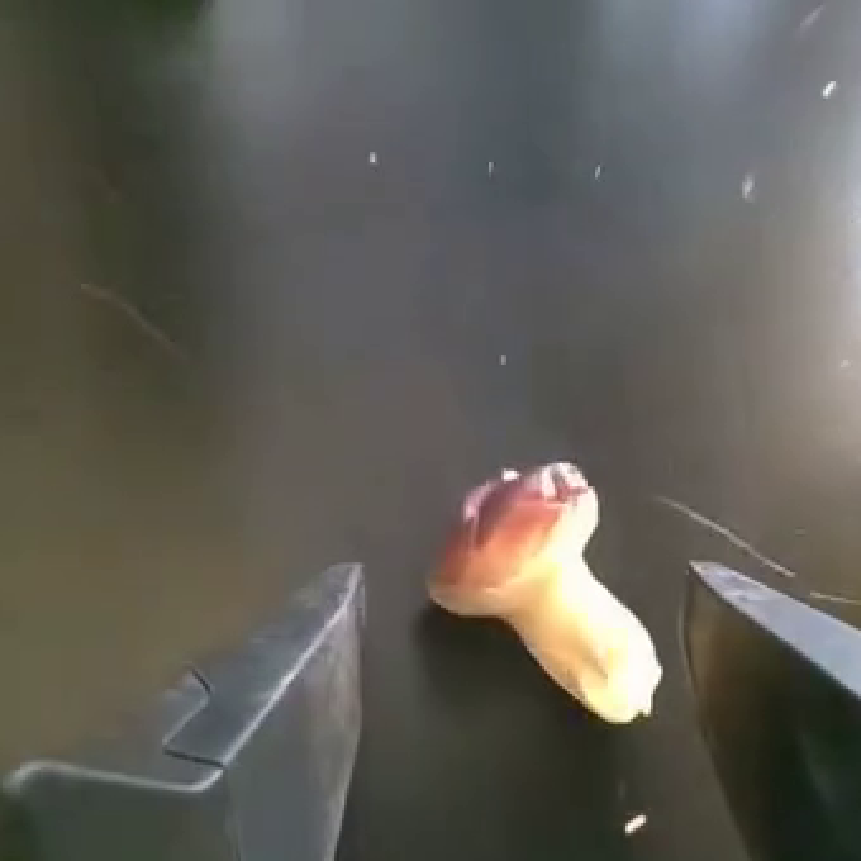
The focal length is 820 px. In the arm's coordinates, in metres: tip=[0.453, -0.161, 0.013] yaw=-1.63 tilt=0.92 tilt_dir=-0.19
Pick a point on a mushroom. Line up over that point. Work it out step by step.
Mushroom: at (510, 573)
Going straight down, the gripper lands at: (534, 615)
Offset right in the image ≈ -0.004 m
Offset up in the image ≈ 0.005 m
Image right, in the arm's axes = (cos(yaw), sin(yaw)) = (cos(-1.63), sin(-1.63)) = (-0.059, -0.998)
Image up, in the arm's axes = (-sin(yaw), cos(yaw)) = (0.998, -0.059)
Move = offset right * image right + offset up * image up = -0.004 * (-0.059, -0.998) + 0.005 * (0.998, -0.059) = (0.005, 0.004) m
Target = tip + move = (0.453, -0.161) + (0.005, 0.004) = (0.458, -0.157) m
Length of the move = sqrt(0.005^2 + 0.004^2) = 0.006 m
Lined up already (within 0.02 m)? 0.006 < 0.02, so yes
